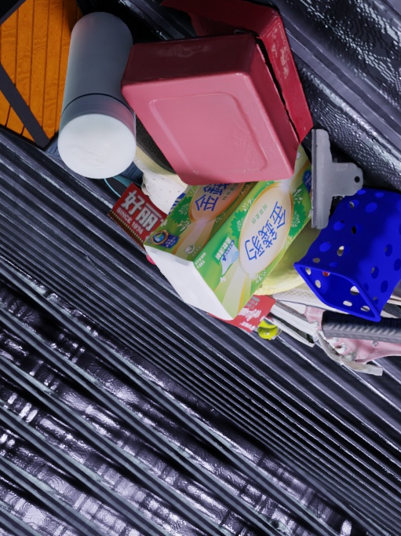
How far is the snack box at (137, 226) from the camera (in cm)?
96.5
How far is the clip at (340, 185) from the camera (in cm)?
74.5
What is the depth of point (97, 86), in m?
0.664
